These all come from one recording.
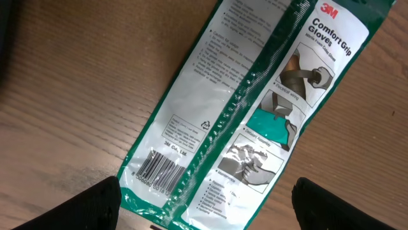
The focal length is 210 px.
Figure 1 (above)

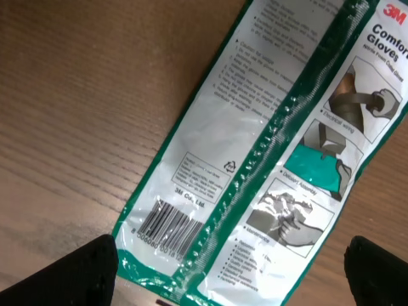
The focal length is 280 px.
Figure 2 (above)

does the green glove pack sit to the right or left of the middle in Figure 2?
Right
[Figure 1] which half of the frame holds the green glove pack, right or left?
Right
